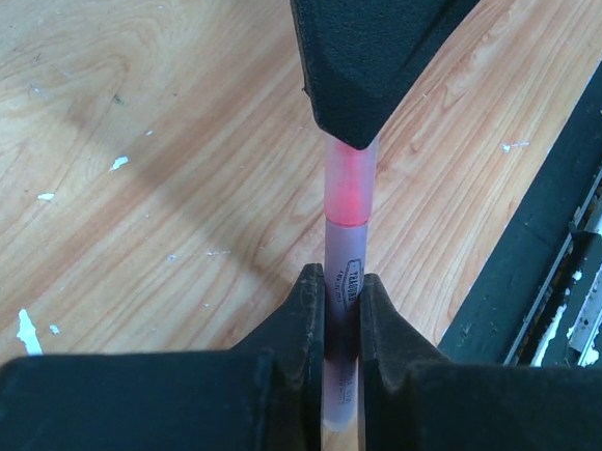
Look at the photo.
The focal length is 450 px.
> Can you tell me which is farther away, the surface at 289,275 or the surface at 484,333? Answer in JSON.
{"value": "surface at 484,333"}
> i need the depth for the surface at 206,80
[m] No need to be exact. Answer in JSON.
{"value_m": 0.18}
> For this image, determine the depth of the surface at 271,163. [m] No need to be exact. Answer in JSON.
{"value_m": 0.18}
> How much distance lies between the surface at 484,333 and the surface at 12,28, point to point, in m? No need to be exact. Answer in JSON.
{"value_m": 0.23}
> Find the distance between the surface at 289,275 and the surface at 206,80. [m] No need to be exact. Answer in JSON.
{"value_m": 0.09}
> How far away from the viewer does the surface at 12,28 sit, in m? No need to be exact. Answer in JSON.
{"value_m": 0.18}
